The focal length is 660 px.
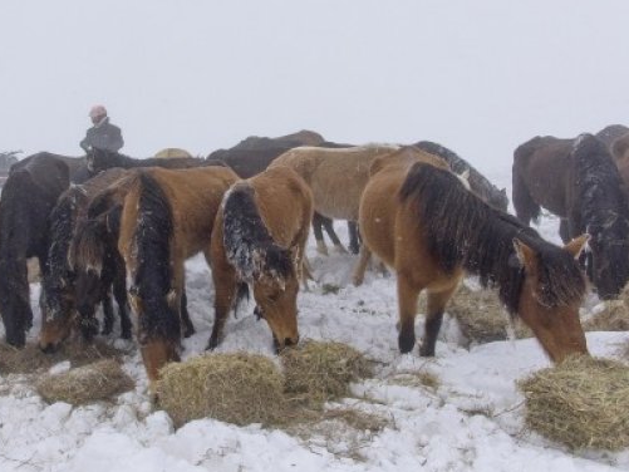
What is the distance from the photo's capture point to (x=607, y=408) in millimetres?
4161

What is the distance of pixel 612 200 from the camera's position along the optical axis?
27.4 ft

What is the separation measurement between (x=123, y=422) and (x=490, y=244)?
312 centimetres

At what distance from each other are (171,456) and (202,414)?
0.39 metres

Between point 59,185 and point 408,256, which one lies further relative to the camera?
point 59,185

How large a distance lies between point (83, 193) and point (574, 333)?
197 inches

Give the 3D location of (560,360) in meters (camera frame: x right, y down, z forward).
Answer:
(1.77, 0.90, 4.85)

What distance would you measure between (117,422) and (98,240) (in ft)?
6.92

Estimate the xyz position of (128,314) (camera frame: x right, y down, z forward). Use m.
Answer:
(-2.04, 0.86, 7.15)

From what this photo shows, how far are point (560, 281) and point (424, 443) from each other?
1528 millimetres

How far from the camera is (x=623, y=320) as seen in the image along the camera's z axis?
268 inches

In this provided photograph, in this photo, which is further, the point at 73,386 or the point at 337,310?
the point at 337,310

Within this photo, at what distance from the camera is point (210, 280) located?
28.6ft

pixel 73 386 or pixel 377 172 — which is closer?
pixel 73 386

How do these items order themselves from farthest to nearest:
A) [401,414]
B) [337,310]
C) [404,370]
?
[337,310] → [404,370] → [401,414]

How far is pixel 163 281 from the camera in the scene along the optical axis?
210 inches

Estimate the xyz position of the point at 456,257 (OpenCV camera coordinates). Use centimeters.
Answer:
(118, 18, 558)

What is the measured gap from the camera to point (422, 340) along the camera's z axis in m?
6.39

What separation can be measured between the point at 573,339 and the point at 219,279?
3050 mm

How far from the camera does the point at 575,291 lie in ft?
15.7

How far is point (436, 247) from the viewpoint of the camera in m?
5.68

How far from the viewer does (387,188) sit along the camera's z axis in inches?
260

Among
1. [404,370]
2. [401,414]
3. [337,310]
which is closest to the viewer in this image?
[401,414]
